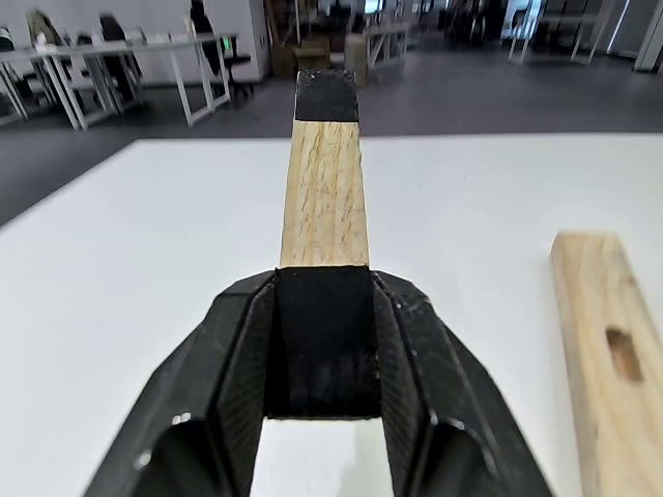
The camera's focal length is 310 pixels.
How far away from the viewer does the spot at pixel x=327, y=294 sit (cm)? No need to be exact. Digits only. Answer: 9
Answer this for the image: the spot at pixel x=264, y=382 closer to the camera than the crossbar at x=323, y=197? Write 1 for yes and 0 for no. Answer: 1
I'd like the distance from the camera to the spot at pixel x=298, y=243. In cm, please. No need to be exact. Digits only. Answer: 10
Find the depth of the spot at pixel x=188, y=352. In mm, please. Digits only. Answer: 61
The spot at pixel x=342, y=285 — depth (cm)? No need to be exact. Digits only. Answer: 9
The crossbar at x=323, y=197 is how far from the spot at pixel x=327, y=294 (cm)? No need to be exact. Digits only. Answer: 4
